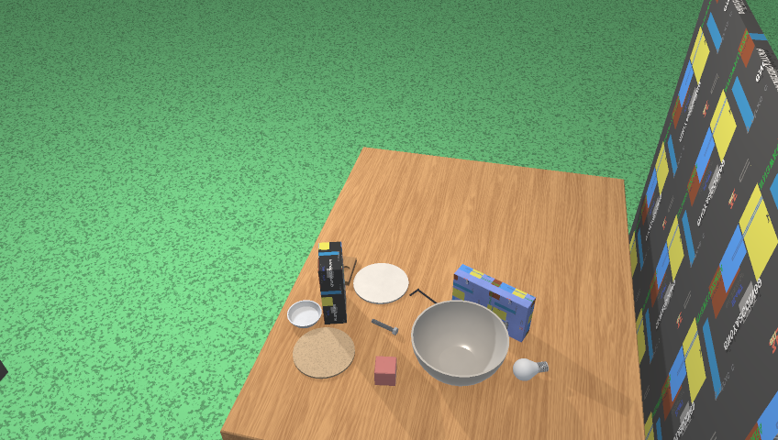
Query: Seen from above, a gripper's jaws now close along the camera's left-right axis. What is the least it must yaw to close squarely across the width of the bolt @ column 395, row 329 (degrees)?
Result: 58
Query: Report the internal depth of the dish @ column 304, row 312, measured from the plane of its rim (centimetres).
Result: 1
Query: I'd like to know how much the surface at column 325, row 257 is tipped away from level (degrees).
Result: 0
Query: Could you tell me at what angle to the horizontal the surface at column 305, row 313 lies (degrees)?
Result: 0
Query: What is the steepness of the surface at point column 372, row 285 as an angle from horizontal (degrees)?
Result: 0
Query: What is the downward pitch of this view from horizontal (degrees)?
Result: 40
